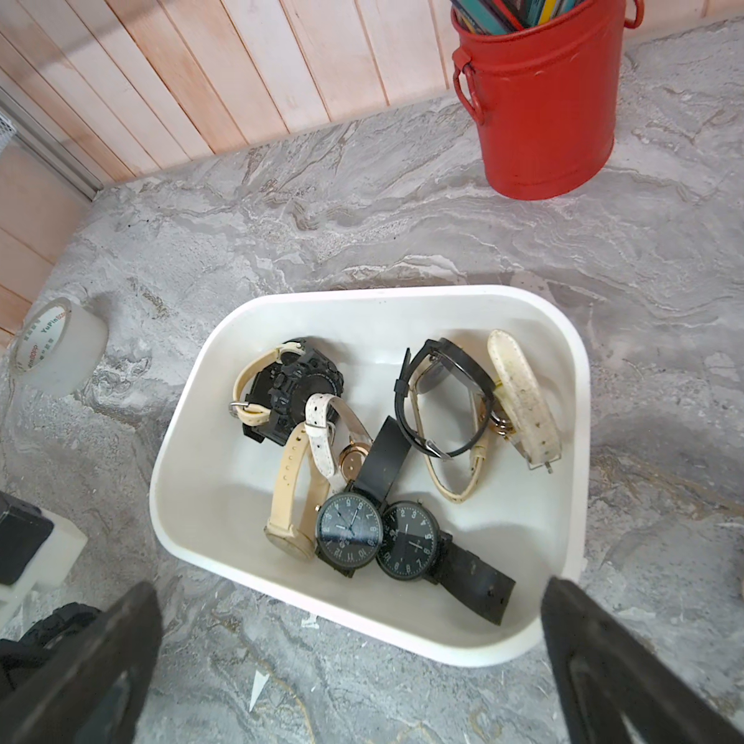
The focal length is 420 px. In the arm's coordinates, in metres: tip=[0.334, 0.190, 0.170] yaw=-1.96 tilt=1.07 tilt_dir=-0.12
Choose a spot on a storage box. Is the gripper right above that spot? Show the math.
Storage box: at (519, 522)
Going straight down, the gripper lands at: (483, 625)
Offset right in the image ≈ 0.024 m
Offset up in the image ≈ 0.046 m
Image right, in the arm's axes = (cos(yaw), sin(yaw)) = (cos(-1.96), sin(-1.96)) = (-0.379, -0.925)
Image up, in the arm's axes = (-sin(yaw), cos(yaw)) = (0.925, -0.379)
Move = offset right × image right + offset up × image up = 0.024 × (-0.379, -0.925) + 0.046 × (0.925, -0.379) = (0.033, -0.040) m
Goal = tip + move = (0.334, 0.190) + (0.033, -0.040) = (0.367, 0.150) m
Distance to move = √(0.033² + (-0.040)²) = 0.052 m
Lined up (within 0.02 m)? 0.052 ≥ 0.02, so no
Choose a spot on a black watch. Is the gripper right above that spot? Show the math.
Black watch: at (420, 550)
Going straight down, the gripper lands at: (483, 625)
Offset right in the image ≈ -0.030 m
Offset up in the image ≈ 0.034 m
Image right, in the arm's axes = (cos(yaw), sin(yaw)) = (cos(-1.96), sin(-1.96)) = (-0.379, -0.925)
Image up, in the arm's axes = (-sin(yaw), cos(yaw)) = (0.925, -0.379)
Move = offset right × image right + offset up × image up = -0.030 × (-0.379, -0.925) + 0.034 × (0.925, -0.379) = (0.043, 0.015) m
Goal = tip + move = (0.334, 0.190) + (0.043, 0.015) = (0.377, 0.205) m
Distance to move = √(0.043² + 0.015²) = 0.046 m
Lined up (within 0.02 m)? 0.046 ≥ 0.02, so no
